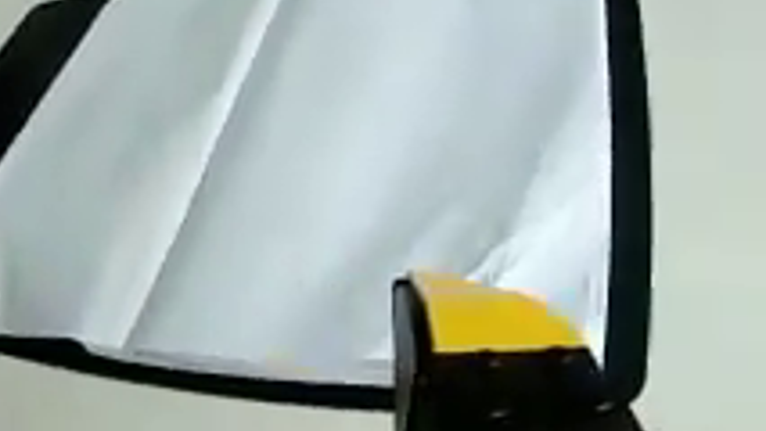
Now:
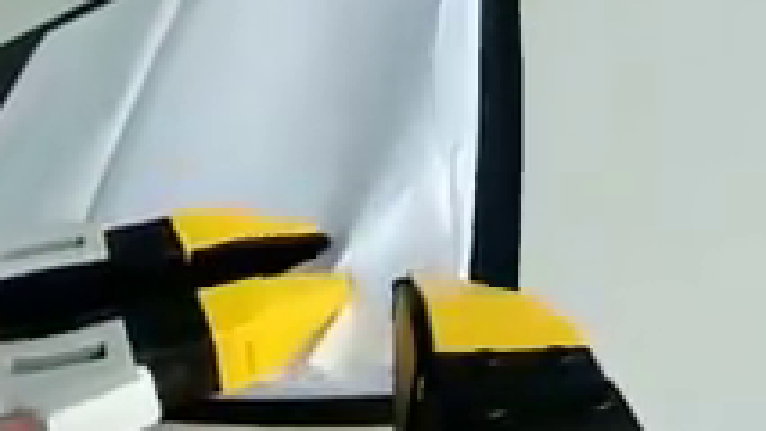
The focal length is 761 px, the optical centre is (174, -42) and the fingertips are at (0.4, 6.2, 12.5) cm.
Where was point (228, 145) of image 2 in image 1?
[360, 146]
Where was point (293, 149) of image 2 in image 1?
[431, 160]
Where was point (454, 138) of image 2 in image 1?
[589, 176]
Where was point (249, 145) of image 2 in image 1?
[384, 150]
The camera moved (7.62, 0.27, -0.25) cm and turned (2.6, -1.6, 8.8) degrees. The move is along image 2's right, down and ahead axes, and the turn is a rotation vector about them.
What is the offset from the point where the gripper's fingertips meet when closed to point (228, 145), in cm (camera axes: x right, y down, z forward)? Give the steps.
Match in image 1: (360, 146)
Lens distortion: small
Without the rotation = (360, 146) rotated by (-2.6, 1.6, -8.8) degrees = (415, 151)
Disparity in x = 415 - 228 = 187 px
Pixels from centre = 415 - 174 = 241 px
Depth = (focal length * move right - pixels from centre * move ahead) / disparity = (761 * 7.62 - 241 * (-0.25)) / 187 = (5798.82 - (-60.25)) / 187 = 5859.07 / 187 = 31.3 cm
Right of the camera ≈ 2.3 cm
Down from the camera ≈ 7.9 cm
From the fingertips = (right, down, depth) - fingertips = (2.3, 7.9, 31.3) - (0.4, 6.2, 12.5) = (1.9, 1.7, 18.8) cm
Between the fingers? no
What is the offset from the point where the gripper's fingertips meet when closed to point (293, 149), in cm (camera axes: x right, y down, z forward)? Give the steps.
Match in image 1: (431, 160)
Lens distortion: too large to triangulate
Depth ≈ 27.6 cm
Right of the camera ≈ 4.4 cm
Down from the camera ≈ 7.1 cm
From the fingertips = (right, down, depth) - fingertips = (4.4, 7.1, 27.6) - (0.4, 6.2, 12.5) = (4.0, 0.9, 15.1) cm
Between the fingers? no
